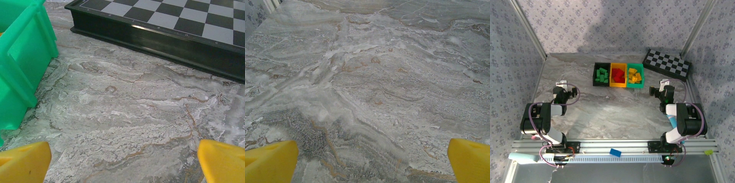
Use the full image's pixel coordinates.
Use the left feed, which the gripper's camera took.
Prompt: how much further does the gripper need to advance to be level with the green bin at (21, 57)
Response: 3.3 in

Prompt: Gripper vs the green bin at (21, 57) in the camera picture: move up or move down to point straight at it?
Response: up

Prompt: Q: lateral offset of the green bin at (21, 57) from the end effector's fingertips.
Response: left: 4.1 in

